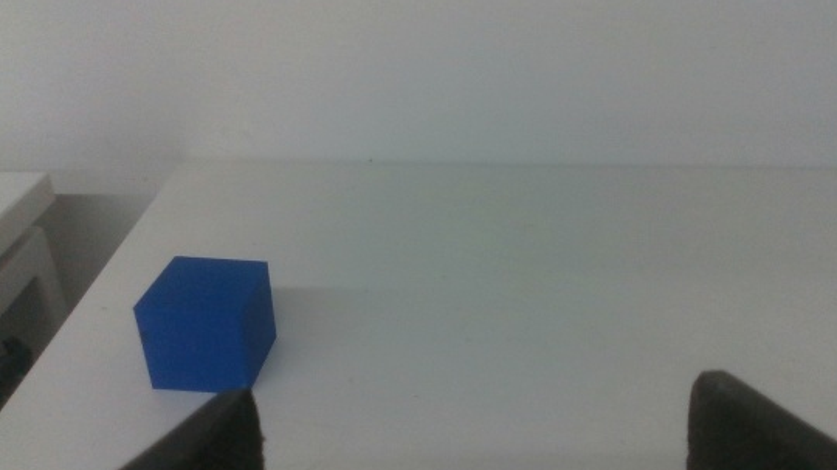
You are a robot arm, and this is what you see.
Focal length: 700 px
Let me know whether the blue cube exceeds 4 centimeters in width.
yes

